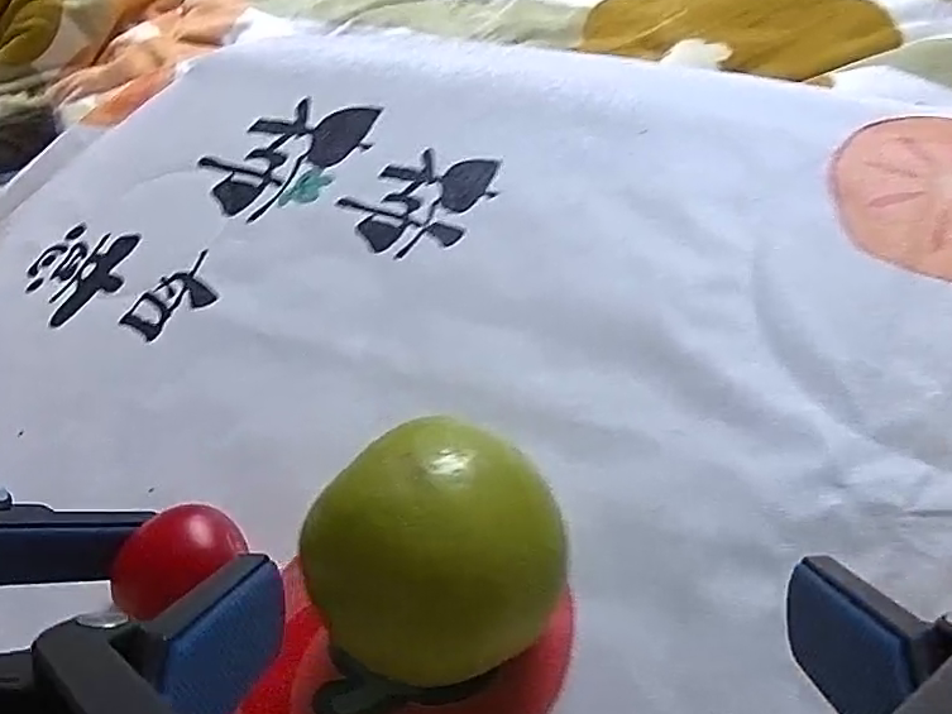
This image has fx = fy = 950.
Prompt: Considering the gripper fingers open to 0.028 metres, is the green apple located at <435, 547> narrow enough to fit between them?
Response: nope

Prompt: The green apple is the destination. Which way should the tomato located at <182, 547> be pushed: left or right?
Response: right

